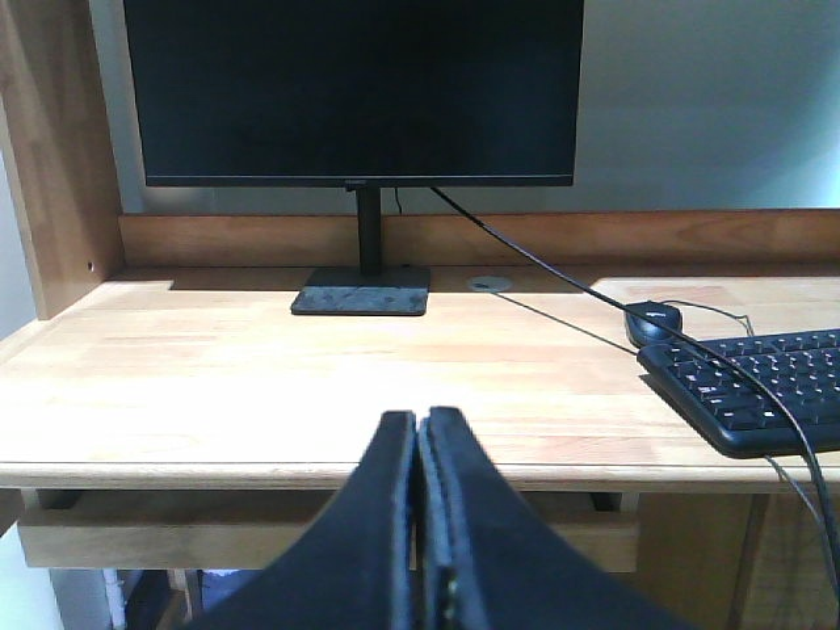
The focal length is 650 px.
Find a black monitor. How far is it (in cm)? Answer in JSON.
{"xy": [355, 85], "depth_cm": 78.0}
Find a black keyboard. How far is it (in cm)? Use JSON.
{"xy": [755, 387], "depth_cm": 56.8}
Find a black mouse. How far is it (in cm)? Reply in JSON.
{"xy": [652, 322], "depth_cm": 67.4}
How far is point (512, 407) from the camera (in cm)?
60.1
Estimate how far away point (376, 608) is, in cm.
6.0
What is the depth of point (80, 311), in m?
0.833
